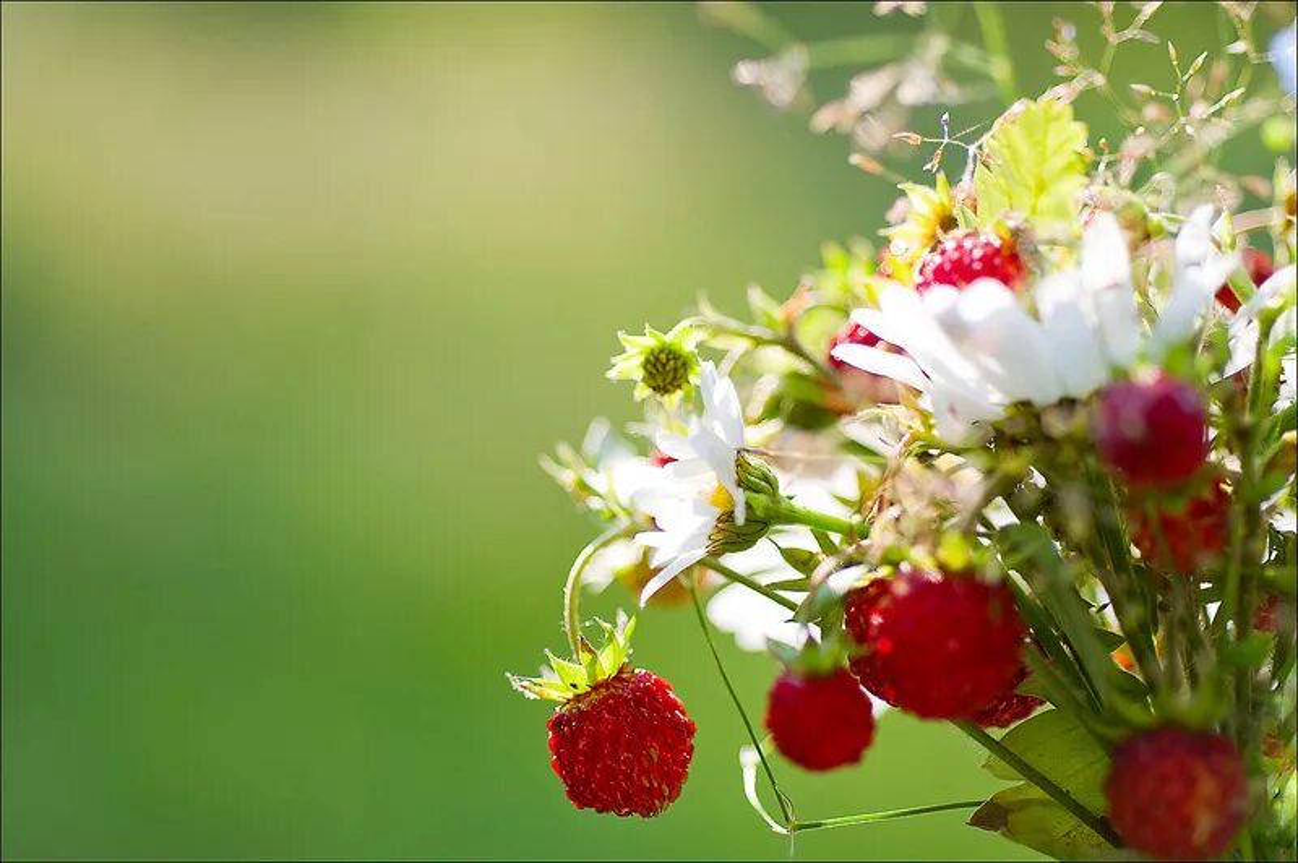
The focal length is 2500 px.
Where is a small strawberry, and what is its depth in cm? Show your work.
Position in the image: (615, 730)
Opposite edges: (575, 662), (659, 813)
Span in the image = sqrt((659 - 575)^2 + (813 - 662)^2) = 173 px
Real span ≈ 1.7 cm
Depth = focal length * real span / span in the image = 2500 * 1.7 / 173 = 24.6 cm
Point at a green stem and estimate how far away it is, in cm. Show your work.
Position in the image: (739, 706)
Opposite edges: (690, 586), (790, 823)
Span in the image = sqrt((790 - 690)^2 + (823 - 586)^2) = 257 px
Real span ≈ 2.5 cm
Depth = focal length * real span / span in the image = 2500 * 2.5 / 257 = 24.3 cm
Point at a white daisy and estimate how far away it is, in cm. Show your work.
Position in the image: (1039, 347)
Opposite edges: (838, 357), (1233, 266)
Span in the image = sqrt((1233 - 838)^2 + (357 - 266)^2) = 405 px
Real span ≈ 3.4 cm
Depth = focal length * real span / span in the image = 2500 * 3.4 / 405 = 21.0 cm
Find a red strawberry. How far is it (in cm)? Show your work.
Position in the image: (935, 643)
Opposite edges: (846, 626), (1021, 657)
Span in the image = sqrt((1021 - 846)^2 + (657 - 626)^2) = 178 px
Real span ≈ 1.5 cm
Depth = focal length * real span / span in the image = 2500 * 1.5 / 178 = 21.1 cm
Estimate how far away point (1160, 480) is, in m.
0.197
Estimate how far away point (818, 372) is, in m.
0.232
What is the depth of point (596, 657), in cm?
24.9
